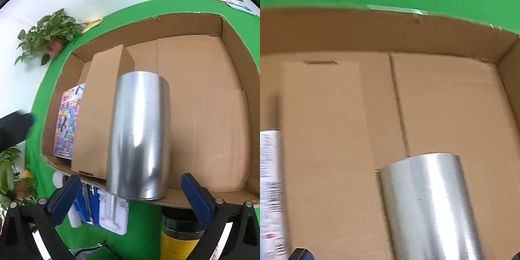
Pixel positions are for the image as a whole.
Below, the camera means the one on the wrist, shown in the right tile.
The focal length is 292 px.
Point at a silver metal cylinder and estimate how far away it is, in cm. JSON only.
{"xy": [437, 248], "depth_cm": 21.4}
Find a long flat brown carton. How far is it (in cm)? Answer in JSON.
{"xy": [333, 195], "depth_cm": 23.0}
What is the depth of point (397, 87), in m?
0.36
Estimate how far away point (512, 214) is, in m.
0.34
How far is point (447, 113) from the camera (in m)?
0.36
